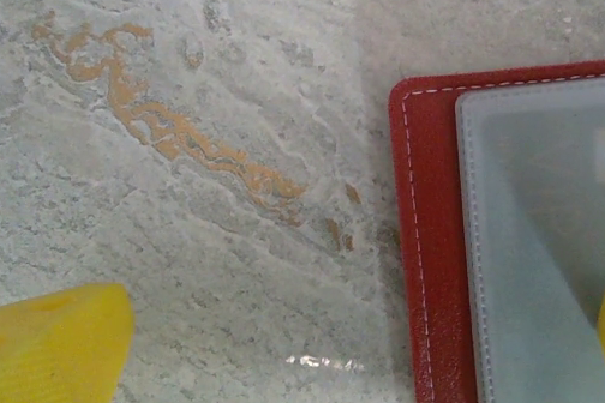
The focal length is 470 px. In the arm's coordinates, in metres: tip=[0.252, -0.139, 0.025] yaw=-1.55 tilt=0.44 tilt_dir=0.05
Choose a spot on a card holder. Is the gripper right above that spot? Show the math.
Card holder: pixel (430, 241)
Going straight down, the gripper lands at: (365, 290)
Offset right in the image: about 0.014 m
Offset up in the image: about 0.012 m
Image right, in the arm's axes = (cos(yaw), sin(yaw)) = (cos(-1.55), sin(-1.55)) = (0.021, -1.000)
Image up, in the arm's axes = (-sin(yaw), cos(yaw)) = (1.000, 0.021)
Move = offset right * image right + offset up * image up = 0.014 * (0.021, -1.000) + 0.012 * (1.000, 0.021) = (0.012, -0.014) m
Goal = tip + move = (0.252, -0.139) + (0.012, -0.014) = (0.264, -0.153) m
Distance to move = sqrt(0.012^2 + (-0.014)^2) = 0.018 m
Lined up (within 0.02 m)? 0.018 < 0.02, so yes
